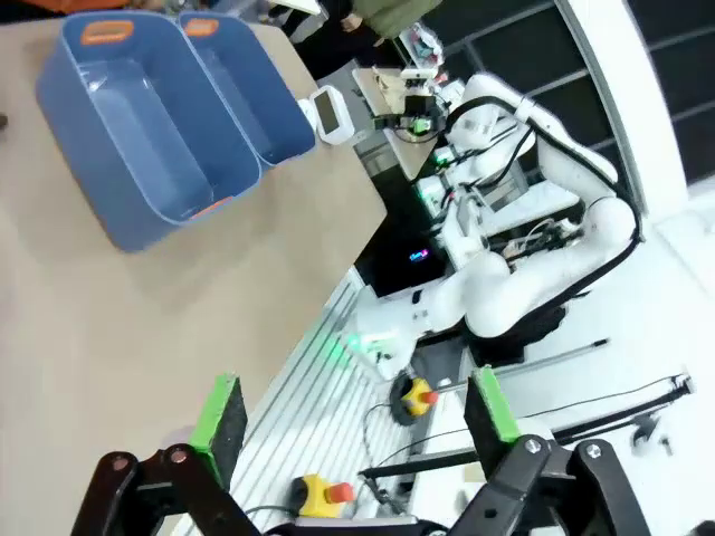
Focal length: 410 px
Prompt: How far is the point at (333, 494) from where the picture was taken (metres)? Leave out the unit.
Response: 0.636

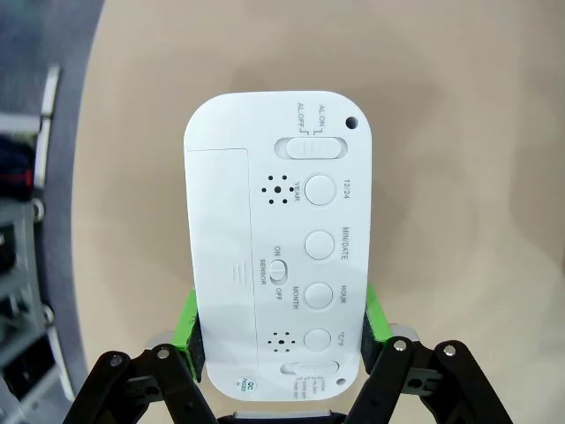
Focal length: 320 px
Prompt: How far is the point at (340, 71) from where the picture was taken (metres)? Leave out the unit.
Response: 0.188

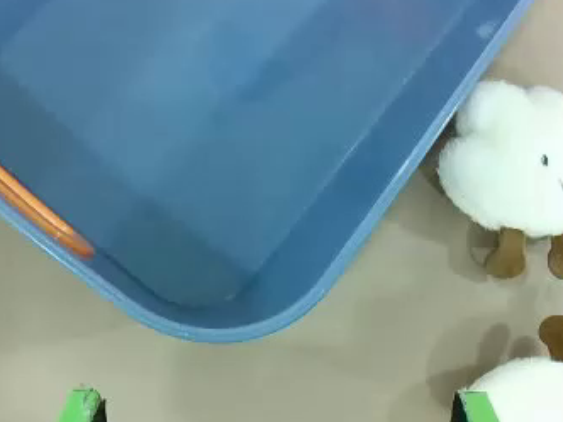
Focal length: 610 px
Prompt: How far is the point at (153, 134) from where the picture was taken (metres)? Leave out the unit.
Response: 0.245

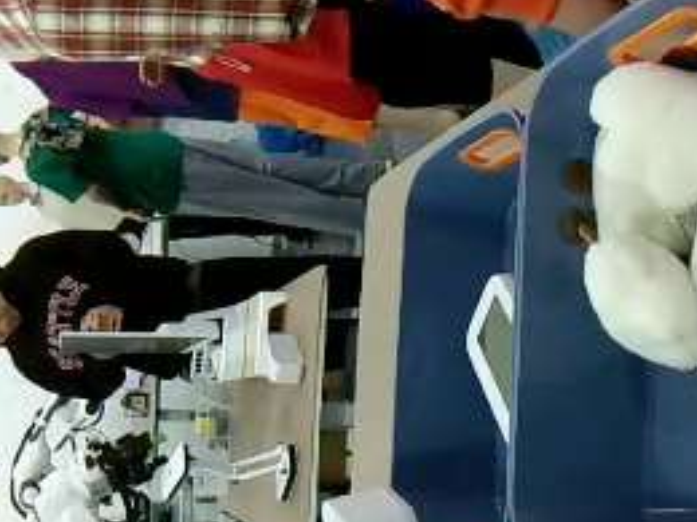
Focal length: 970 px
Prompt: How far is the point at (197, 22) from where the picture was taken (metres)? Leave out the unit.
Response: 1.761

